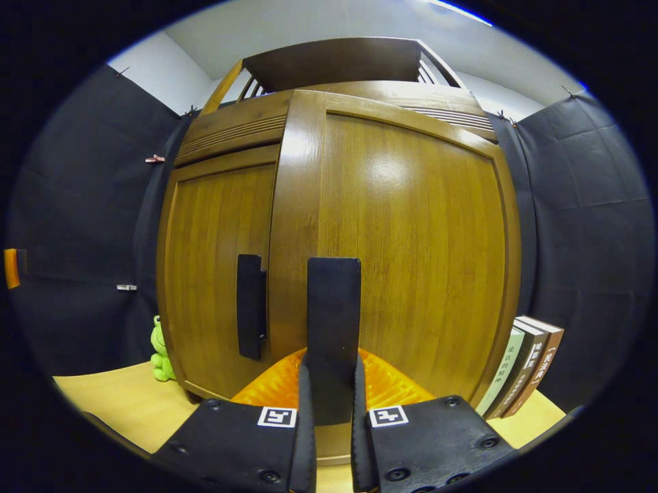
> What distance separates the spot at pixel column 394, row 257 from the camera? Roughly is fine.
Estimated at 0.16 m.
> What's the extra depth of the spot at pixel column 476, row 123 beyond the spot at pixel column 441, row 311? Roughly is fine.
Depth difference is 0.06 m.
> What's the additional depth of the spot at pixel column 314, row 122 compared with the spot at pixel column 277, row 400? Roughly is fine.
Estimated 0.08 m.
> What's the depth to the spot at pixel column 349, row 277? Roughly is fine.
0.11 m from the camera.
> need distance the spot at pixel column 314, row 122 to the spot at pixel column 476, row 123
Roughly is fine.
That's roughly 0.27 m.
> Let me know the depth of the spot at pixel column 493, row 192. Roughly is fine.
It's about 0.19 m away.
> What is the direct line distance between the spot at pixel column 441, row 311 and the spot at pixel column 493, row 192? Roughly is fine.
Close to 0.16 m.
